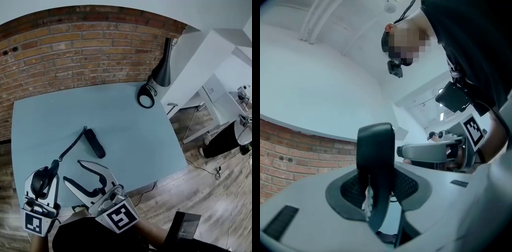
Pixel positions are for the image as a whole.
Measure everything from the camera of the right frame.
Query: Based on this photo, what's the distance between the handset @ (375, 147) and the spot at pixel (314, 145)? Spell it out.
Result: sixty-nine centimetres
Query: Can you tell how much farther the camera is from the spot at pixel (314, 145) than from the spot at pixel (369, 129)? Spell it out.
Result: thirty-six centimetres
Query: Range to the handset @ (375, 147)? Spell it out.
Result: eight centimetres
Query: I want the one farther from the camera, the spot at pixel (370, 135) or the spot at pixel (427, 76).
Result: the spot at pixel (427, 76)
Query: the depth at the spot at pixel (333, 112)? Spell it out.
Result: fifty-seven centimetres
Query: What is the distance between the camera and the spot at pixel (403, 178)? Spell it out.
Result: seven centimetres
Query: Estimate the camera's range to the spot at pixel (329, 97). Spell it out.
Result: fifty-seven centimetres
